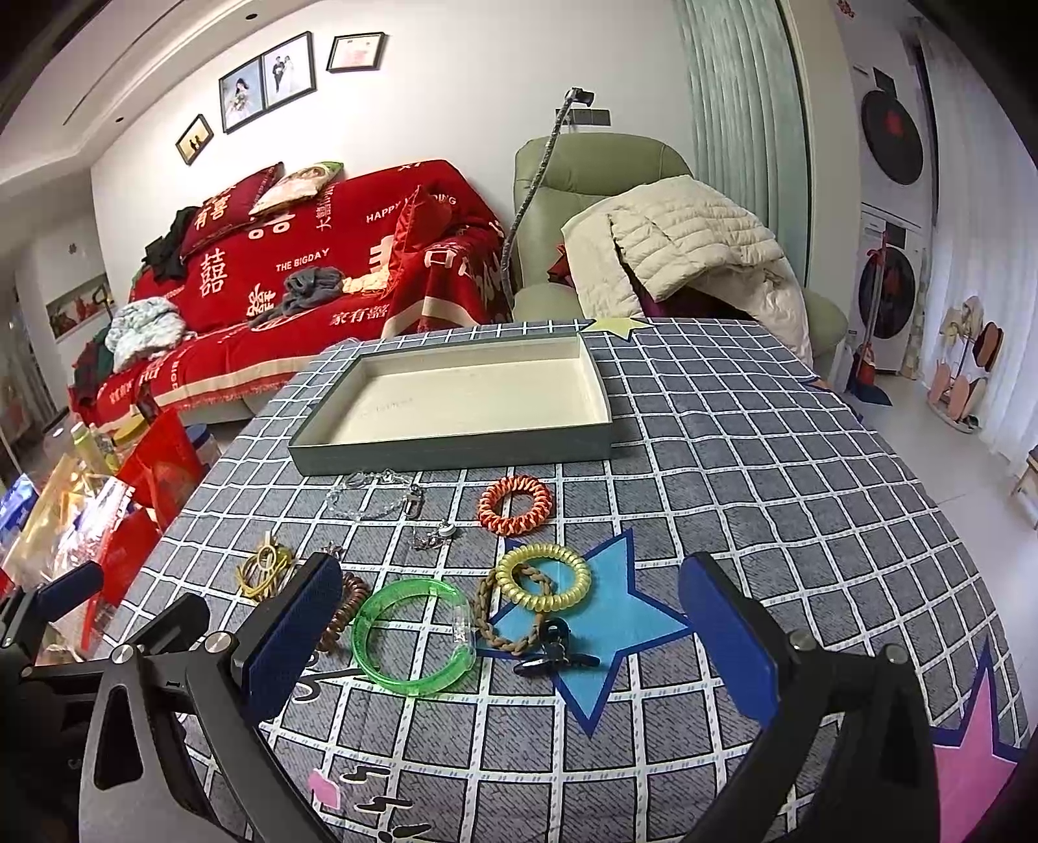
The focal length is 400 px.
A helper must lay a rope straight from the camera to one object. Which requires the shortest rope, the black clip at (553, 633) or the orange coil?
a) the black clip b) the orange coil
a
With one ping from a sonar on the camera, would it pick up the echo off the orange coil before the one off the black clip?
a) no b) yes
a
